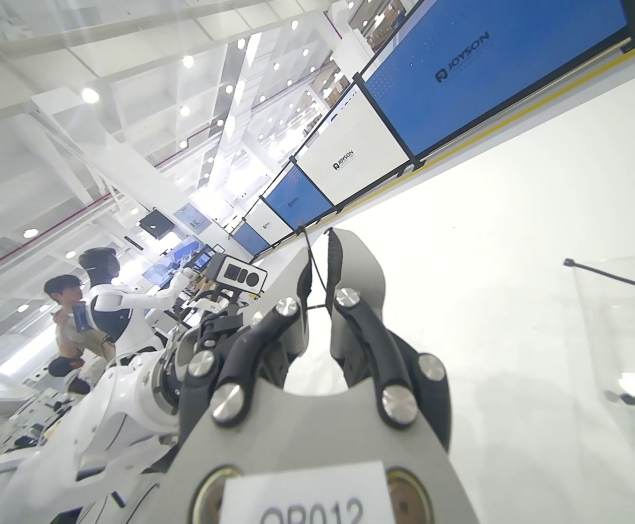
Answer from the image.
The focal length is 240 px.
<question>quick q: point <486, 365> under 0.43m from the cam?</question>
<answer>Yes</answer>
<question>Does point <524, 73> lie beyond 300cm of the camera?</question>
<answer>No</answer>
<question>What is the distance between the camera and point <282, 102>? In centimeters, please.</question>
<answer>681.9cm</answer>
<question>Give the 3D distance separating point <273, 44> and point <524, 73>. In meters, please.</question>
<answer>7.448m</answer>
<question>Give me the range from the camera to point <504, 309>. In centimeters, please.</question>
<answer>20.7cm</answer>
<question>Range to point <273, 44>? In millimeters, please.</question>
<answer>6542mm</answer>
